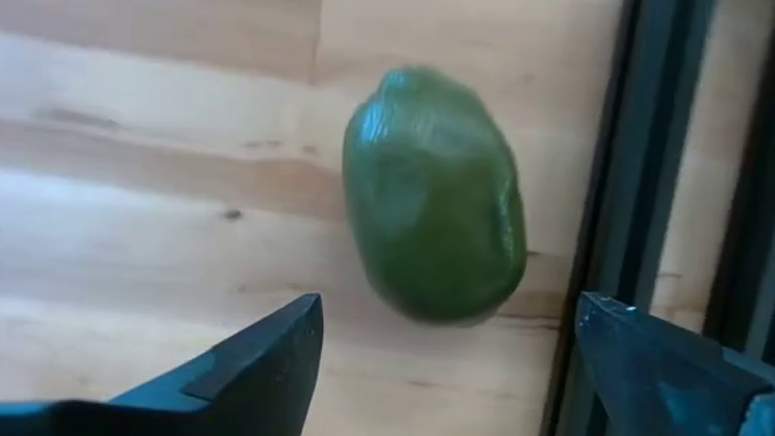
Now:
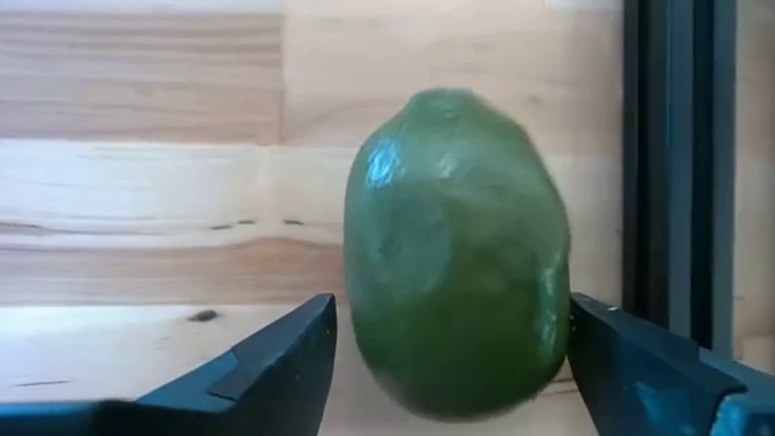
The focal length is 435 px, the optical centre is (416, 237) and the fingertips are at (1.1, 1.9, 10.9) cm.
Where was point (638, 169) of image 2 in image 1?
[606, 147]
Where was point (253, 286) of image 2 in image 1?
[273, 197]
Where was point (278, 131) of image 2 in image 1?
[310, 72]
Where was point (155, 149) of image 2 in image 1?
[207, 74]
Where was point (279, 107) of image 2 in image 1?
[313, 53]
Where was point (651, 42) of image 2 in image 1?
[636, 37]
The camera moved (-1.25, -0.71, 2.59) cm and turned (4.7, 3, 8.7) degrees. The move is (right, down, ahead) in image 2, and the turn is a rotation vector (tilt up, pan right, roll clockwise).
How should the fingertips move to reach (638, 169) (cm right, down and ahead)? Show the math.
Match in image 1: (606, 147)
Lens distortion: small
With the camera's turn undone = (606, 147) rotated by (-4.7, -3, -8.7) degrees = (564, 160)
Disparity in x = 564 - 638 = -74 px
Pixels from centre = 564 - 416 = 148 px
Depth = (focal length * move right - pixels from centre * move ahead) / disparity = (435 * (-1.25) - 148 * 2.59) / (-74) = (-543.75 - 383.32) / (-74) = -927.07 / (-74) = 12.5 cm
Right of the camera = (x - centre x) * depth / focal length = (638 - 416) * 12.5 / 435 = 6.4 cm
Down from the camera = (y - centre y) * depth / focal length = (169 - 237) * 12.5 / 435 = -2.0 cm
From the fingertips = (right, down, depth) - fingertips = (6.4, -2.0, 12.5) - (1.1, 1.9, 10.9) = (5.3, -3.9, 1.6) cm
Would closing now pinch that exact spot? no
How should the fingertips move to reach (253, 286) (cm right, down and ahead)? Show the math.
Match in image 1: (273, 197)
Lens distortion: small
With the camera's turn undone = (273, 197) rotated by (-4.7, -3, -8.7) degrees = (246, 256)
Disparity in y = 256 - 286 = -30 px
Pixels from centre = 256 - 237 = 19 px
Depth = (focal length * move down - pixels from centre * move ahead) / disparity = (435 * (-0.71) - 19 * 2.59) / (-30) = (-308.85 - 49.21) / (-30) = -358.06 / (-30) = 11.9 cm
Right of the camera = (x - centre x) * depth / focal length = (253 - 416) * 11.9 / 435 = -4.5 cm
Down from the camera = (y - centre y) * depth / focal length = (286 - 237) * 11.9 / 435 = 1.3 cm
From the fingertips = (right, down, depth) - fingertips = (-4.5, 1.3, 11.9) - (1.1, 1.9, 10.9) = (-5.6, -0.6, 1.0) cm
Would closing now pinch that exact spot? no
